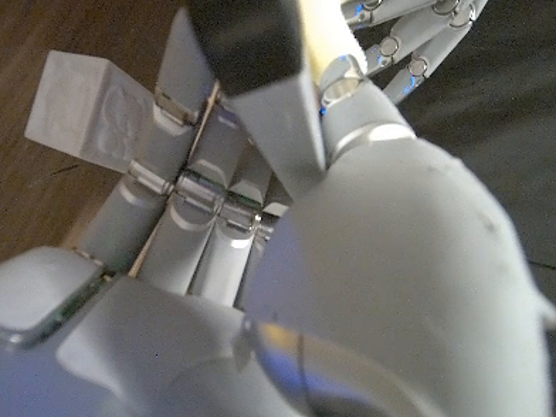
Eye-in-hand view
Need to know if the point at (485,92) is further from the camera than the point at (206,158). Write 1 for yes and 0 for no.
1
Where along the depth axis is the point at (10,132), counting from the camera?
I'd say 17.3 centimeters.
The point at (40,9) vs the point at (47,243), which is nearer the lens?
The point at (40,9) is nearer the lens.
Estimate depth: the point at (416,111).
The camera is 71.5 centimeters from the point at (416,111).
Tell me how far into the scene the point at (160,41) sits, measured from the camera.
Depth: 26.5 centimeters.
